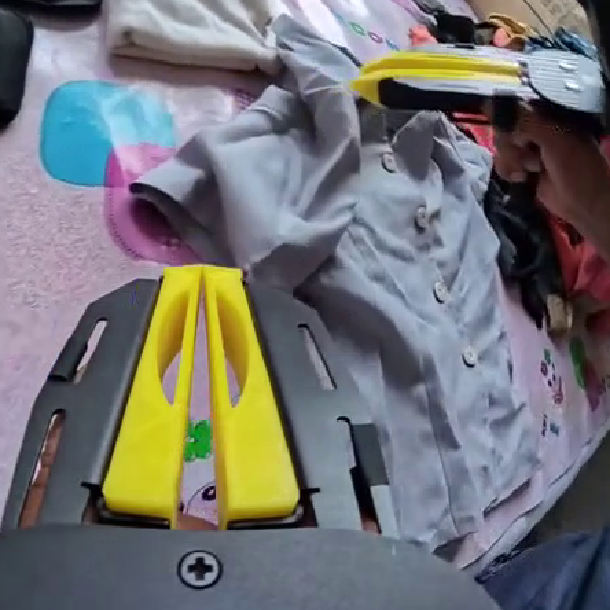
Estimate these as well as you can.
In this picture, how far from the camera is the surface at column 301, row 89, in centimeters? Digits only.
36.0
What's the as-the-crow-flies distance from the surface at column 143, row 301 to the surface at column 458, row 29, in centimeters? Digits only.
110.7
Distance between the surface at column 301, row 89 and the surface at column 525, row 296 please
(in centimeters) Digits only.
53.3
